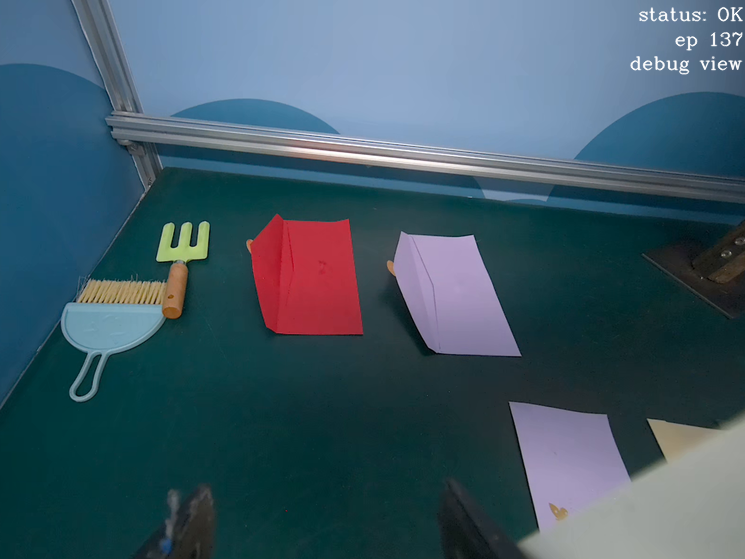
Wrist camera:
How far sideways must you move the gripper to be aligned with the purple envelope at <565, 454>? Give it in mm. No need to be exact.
247 mm right.
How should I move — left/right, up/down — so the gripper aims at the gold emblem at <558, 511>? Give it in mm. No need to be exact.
217 mm right / 204 mm down.
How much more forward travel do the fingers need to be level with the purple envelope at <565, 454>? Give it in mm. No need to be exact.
165 mm.
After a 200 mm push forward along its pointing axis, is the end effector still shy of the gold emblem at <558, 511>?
Nope.
